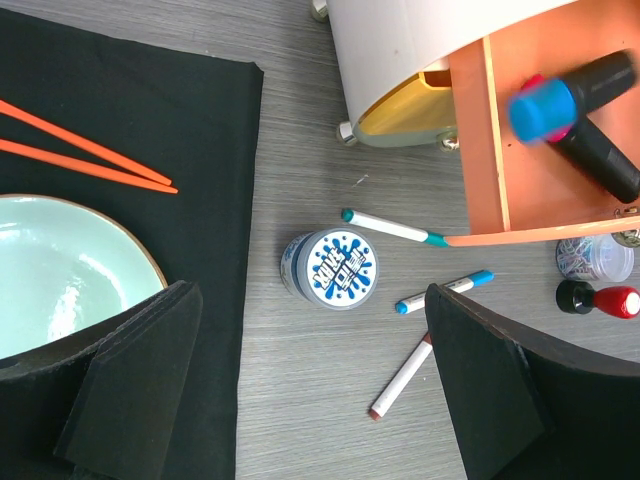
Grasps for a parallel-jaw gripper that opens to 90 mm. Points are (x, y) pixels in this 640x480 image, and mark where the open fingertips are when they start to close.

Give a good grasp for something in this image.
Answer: [[325, 318], [329, 218]]

